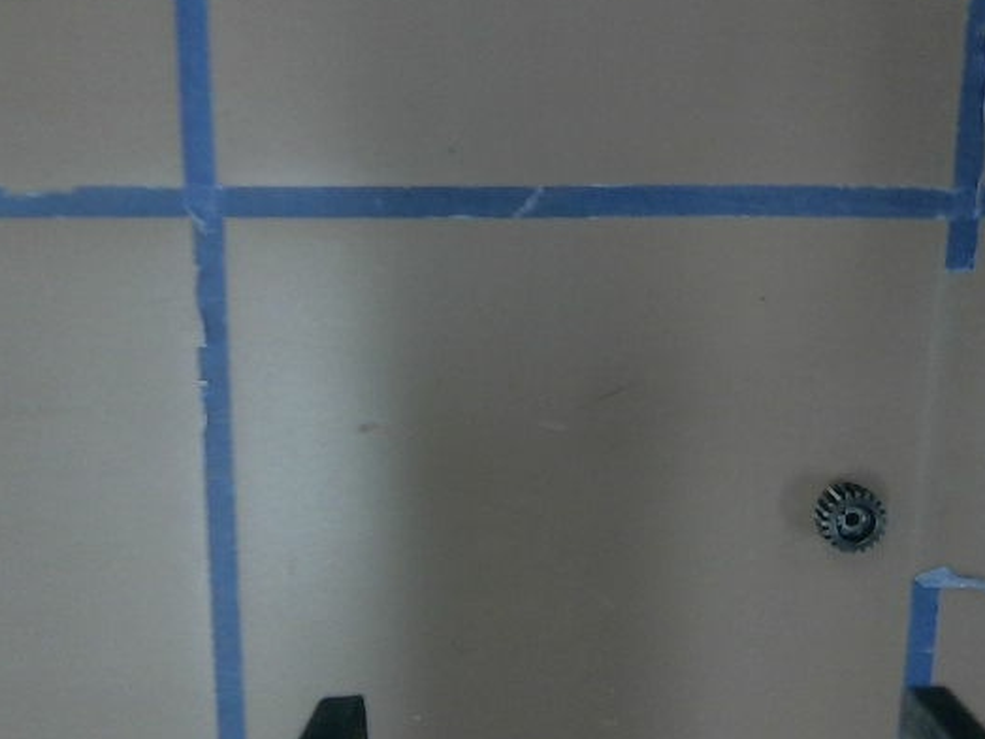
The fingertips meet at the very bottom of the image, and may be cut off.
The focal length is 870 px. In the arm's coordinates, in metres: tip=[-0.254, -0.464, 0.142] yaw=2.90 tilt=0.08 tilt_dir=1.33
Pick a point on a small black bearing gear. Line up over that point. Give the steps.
Small black bearing gear: pixel (848, 515)
Where the gripper would land: (595, 490)
Error right in the picture ≈ 0.086 m
Error up in the picture ≈ -0.009 m
Picture right, in the arm's axes = (cos(yaw), sin(yaw)) = (cos(2.90), sin(2.90)) = (-0.971, 0.239)
Picture up, in the arm's axes = (-sin(yaw), cos(yaw)) = (-0.239, -0.971)
Move = error right × picture right + error up × picture up = 0.086 × (-0.971, 0.239) + (-0.009) × (-0.239, -0.971) = (-0.081, 0.029) m
Target = tip + move = (-0.254, -0.464) + (-0.081, 0.029) = (-0.335, -0.435) m
Distance to move = √((-0.081)² + 0.029²) = 0.086 m
Lined up already (within 0.02 m)? 0.086 ≥ 0.02, so no
